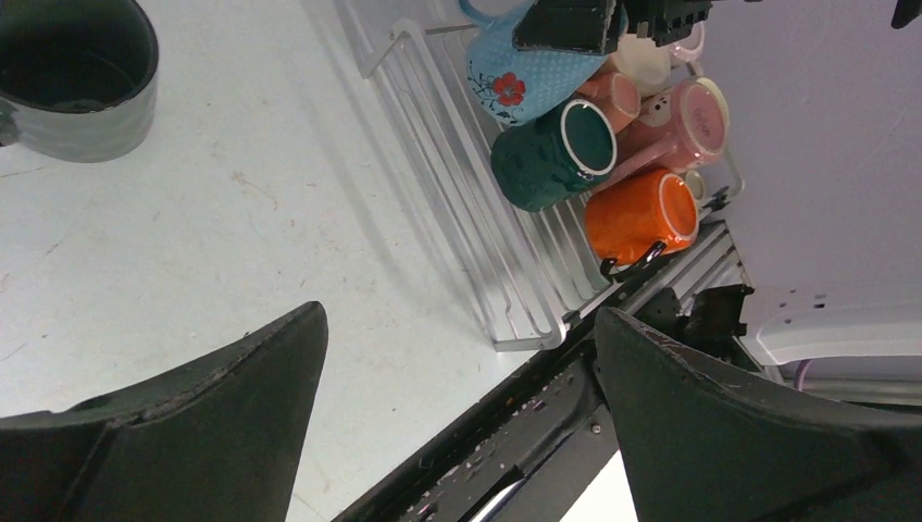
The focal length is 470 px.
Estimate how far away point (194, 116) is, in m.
0.351
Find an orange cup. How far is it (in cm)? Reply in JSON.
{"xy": [642, 212], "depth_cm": 45.2}
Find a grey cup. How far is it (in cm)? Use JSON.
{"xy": [78, 44], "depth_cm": 30.3}
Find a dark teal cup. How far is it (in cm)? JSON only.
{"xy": [551, 157], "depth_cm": 38.6}
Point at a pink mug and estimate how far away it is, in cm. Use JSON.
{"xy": [673, 138], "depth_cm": 44.6}
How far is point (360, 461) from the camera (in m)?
0.373
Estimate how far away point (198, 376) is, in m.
0.088
